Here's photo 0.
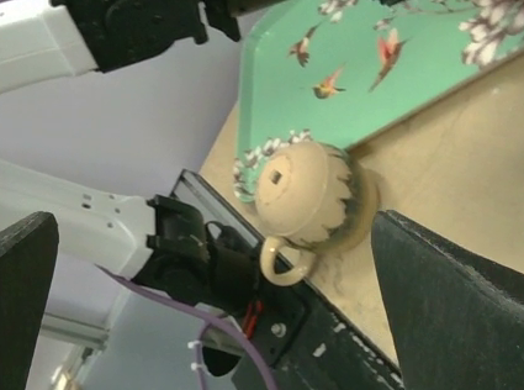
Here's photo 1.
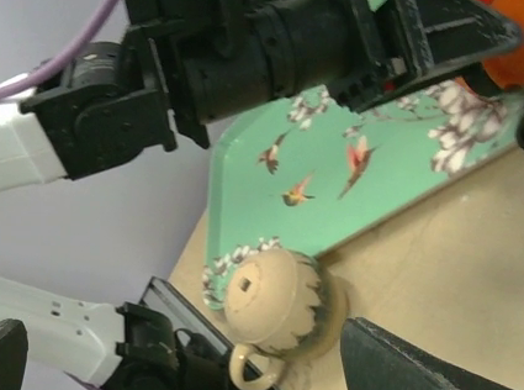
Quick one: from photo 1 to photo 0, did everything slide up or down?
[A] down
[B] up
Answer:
B
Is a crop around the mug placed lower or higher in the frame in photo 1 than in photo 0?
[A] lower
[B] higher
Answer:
A
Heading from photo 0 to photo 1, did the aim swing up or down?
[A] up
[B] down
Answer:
A
